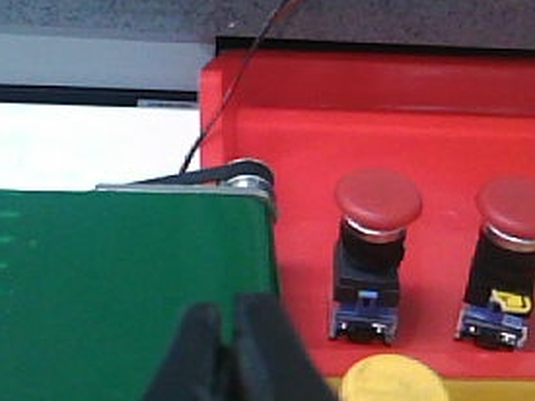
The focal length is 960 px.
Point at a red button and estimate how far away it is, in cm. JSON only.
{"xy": [376, 199], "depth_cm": 41.0}
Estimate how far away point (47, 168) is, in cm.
54.5
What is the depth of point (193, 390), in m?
0.092
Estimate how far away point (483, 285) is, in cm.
42.8
